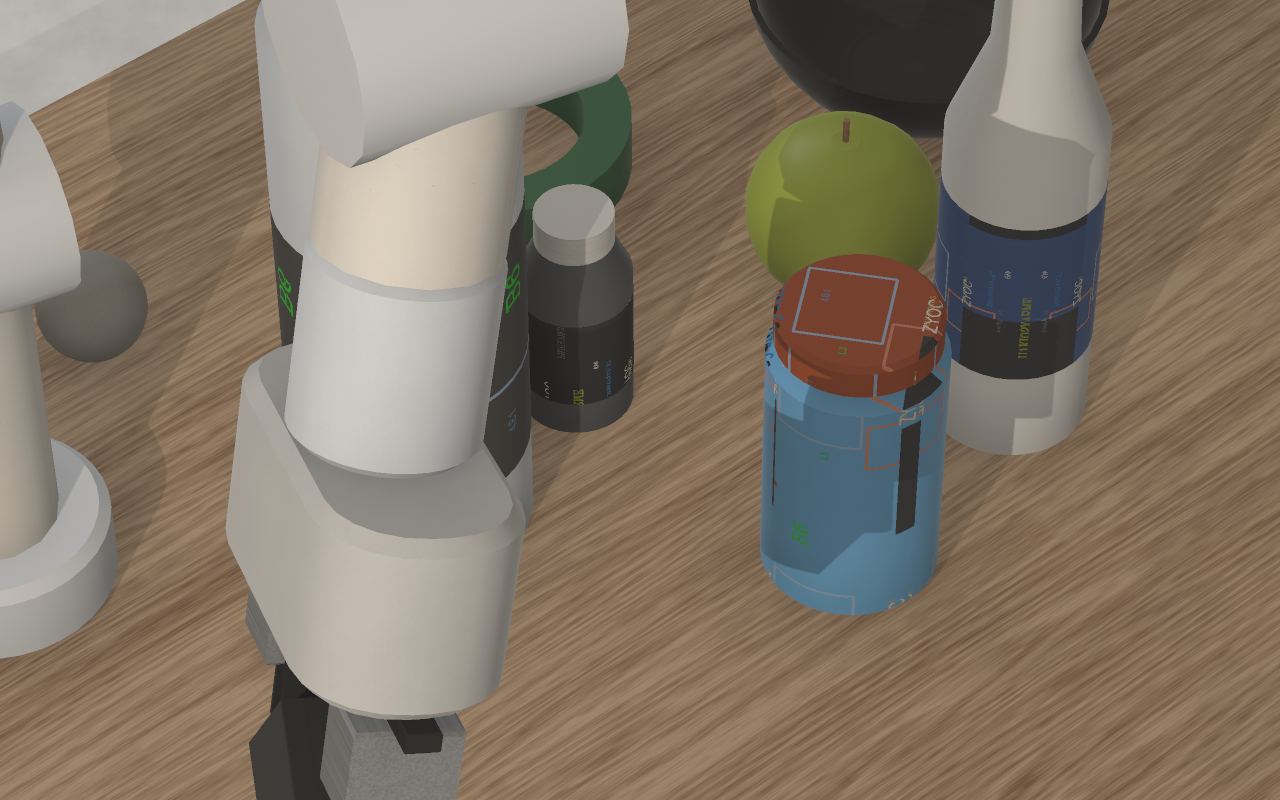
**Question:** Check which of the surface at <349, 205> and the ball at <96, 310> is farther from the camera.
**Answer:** The ball at <96, 310>.

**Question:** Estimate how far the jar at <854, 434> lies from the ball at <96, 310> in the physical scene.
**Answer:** 0.31 m.

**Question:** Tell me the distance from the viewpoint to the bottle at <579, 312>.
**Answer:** 1.58 m.

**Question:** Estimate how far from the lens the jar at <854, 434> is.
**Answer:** 1.49 m.

